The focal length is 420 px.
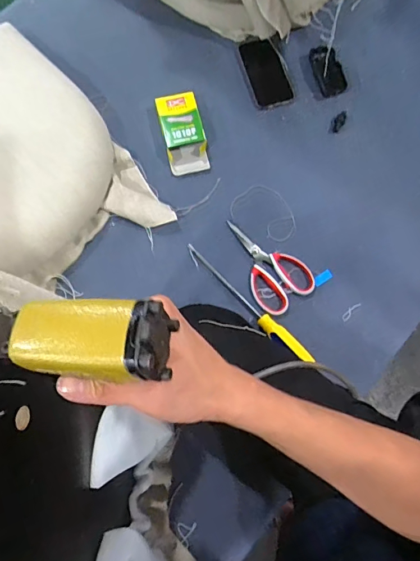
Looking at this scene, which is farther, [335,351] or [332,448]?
[335,351]

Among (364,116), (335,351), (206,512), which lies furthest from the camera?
(364,116)

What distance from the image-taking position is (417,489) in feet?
1.026

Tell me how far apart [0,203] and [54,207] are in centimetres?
8.6

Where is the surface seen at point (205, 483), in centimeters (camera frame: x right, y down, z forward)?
(-0.7, 31.6, 65.4)

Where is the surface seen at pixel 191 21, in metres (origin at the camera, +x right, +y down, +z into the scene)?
(-0.040, -0.564, 0.916)

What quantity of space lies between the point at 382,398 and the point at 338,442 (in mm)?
1211

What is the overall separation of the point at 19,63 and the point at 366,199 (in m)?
0.696

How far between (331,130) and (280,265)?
11.97 inches

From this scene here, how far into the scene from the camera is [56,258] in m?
0.749

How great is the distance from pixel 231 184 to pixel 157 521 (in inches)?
22.76

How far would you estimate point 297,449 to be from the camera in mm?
327

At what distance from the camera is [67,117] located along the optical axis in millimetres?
755

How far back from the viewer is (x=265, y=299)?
0.731 m

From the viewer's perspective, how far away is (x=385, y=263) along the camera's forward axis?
2.460ft

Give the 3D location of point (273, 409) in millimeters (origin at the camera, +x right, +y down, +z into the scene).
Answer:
(47, 95, 309)

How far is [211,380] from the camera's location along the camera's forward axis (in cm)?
29.7

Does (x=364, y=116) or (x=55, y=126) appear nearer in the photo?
(x=55, y=126)

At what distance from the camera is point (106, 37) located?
0.869 m

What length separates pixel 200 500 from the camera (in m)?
0.646

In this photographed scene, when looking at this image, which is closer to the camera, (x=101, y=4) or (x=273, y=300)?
(x=273, y=300)

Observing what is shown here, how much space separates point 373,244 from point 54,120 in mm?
611

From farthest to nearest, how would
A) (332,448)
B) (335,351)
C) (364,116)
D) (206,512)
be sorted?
(364,116)
(335,351)
(206,512)
(332,448)
